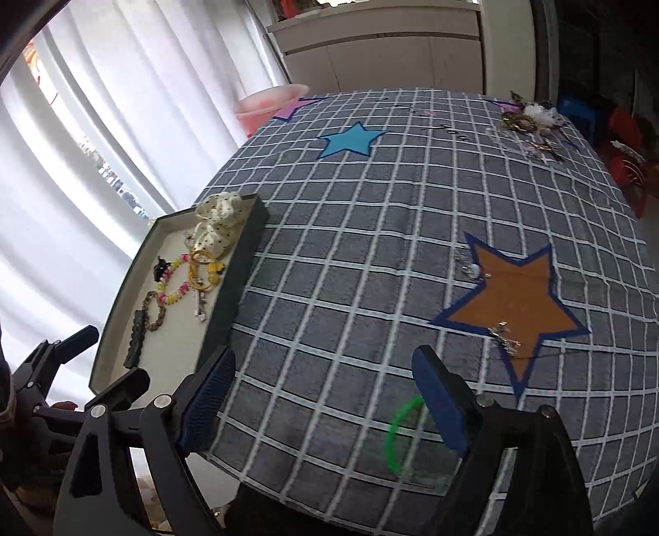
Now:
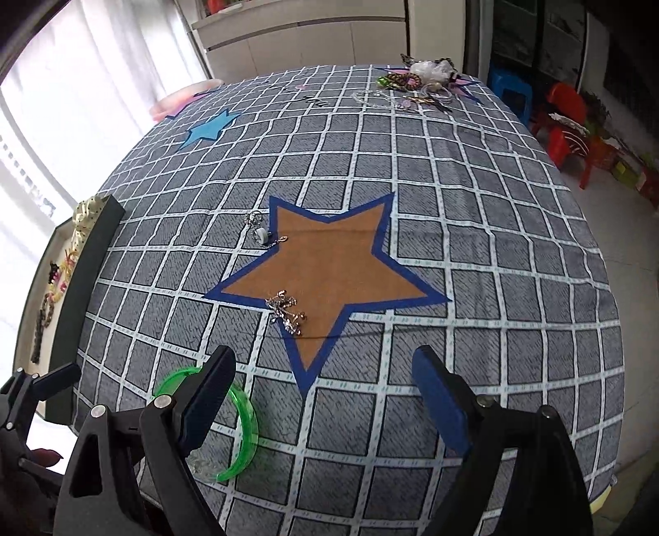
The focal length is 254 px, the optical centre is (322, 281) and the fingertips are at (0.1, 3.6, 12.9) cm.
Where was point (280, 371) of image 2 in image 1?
[502, 385]
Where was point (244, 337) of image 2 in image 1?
[473, 359]
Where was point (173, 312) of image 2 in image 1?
[396, 336]
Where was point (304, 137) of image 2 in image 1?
[467, 174]
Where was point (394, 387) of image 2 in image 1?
[565, 391]
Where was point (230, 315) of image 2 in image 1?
[457, 341]
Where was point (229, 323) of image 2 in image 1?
[457, 347]
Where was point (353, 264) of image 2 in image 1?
[539, 303]
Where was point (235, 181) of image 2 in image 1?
[422, 208]
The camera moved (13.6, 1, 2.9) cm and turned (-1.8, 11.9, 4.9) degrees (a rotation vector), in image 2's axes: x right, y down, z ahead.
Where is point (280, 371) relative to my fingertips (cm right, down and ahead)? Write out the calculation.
In image 1: (502, 385)
Lens distortion: too large to triangulate
Estimated depth ≈ 14.4 cm
Right of the camera ≈ -2.5 cm
Down from the camera ≈ 5.4 cm
Offset = (right, down, depth) - fingertips = (-2.5, 5.4, 14.4) - (0.1, 3.6, 12.9) = (-2.6, 1.8, 1.5) cm
Between the fingers? no
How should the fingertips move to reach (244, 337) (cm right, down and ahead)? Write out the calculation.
In image 1: (473, 359)
Lens distortion: too large to triangulate
Estimated depth ≈ 15.8 cm
Right of the camera ≈ -5.1 cm
Down from the camera ≈ 3.6 cm
Offset = (right, down, depth) - fingertips = (-5.1, 3.6, 15.8) - (0.1, 3.6, 12.9) = (-5.2, 0.0, 2.9) cm
Between the fingers? no
